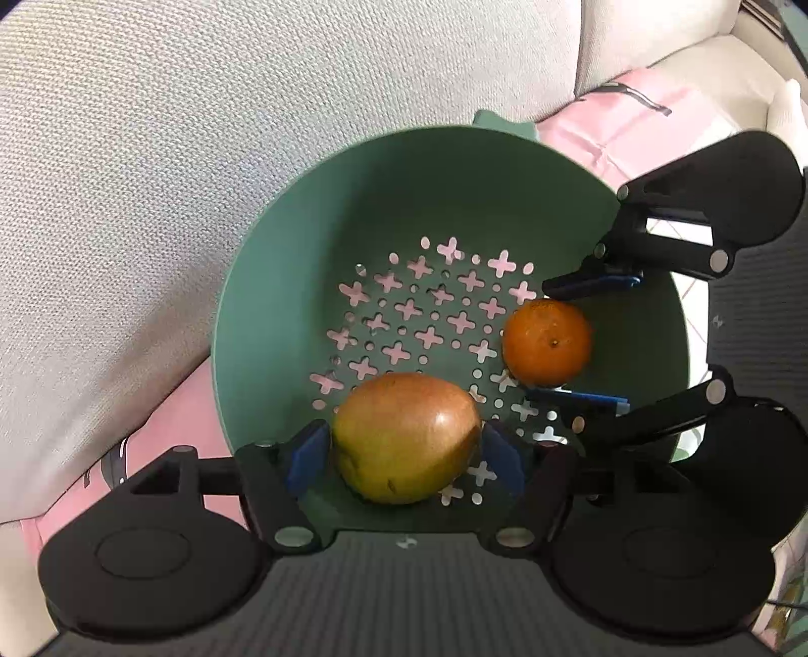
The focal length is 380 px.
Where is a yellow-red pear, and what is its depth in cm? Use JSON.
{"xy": [407, 437], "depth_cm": 12.2}
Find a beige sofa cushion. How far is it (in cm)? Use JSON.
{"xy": [202, 127], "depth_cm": 14.0}
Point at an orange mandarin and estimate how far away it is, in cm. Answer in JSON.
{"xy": [548, 341], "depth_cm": 16.5}
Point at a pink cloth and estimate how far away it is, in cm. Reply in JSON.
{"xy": [626, 122], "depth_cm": 24.9}
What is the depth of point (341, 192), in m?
0.172
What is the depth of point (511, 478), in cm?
10.8
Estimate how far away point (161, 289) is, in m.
0.182
